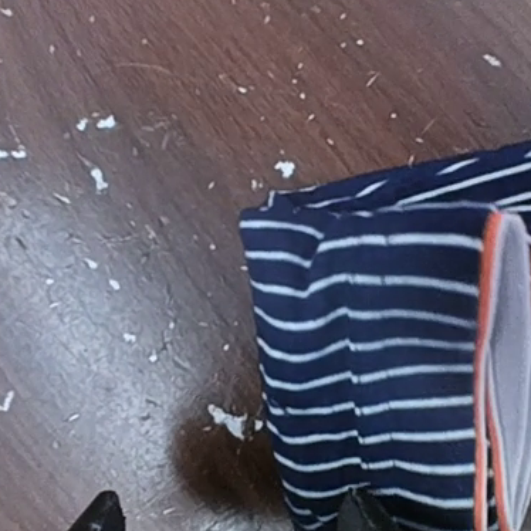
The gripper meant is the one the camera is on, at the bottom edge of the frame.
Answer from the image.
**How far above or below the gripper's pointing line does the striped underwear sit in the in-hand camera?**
4.9 cm up

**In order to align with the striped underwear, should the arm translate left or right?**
right

